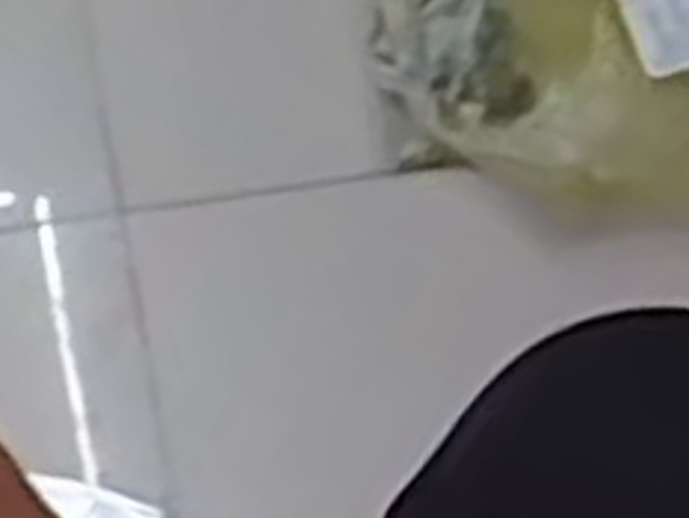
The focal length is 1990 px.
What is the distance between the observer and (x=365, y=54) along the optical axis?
0.741m

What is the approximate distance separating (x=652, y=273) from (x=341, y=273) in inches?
4.31

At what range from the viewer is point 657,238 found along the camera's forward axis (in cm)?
71.3

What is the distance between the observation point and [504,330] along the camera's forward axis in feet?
2.288

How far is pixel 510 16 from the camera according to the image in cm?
74.0

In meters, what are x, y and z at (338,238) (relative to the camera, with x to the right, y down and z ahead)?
(-0.002, -0.007, 0.711)

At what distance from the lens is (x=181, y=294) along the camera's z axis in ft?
2.265

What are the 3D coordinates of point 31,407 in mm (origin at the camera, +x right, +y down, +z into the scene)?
(-113, 53, 712)

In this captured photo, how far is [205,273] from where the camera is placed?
696 millimetres

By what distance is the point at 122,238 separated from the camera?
0.699 meters

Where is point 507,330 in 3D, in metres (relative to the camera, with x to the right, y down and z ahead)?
(0.056, 0.025, 0.697)

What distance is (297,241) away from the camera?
70.7 cm

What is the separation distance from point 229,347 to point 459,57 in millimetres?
142

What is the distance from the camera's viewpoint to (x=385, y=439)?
0.676m
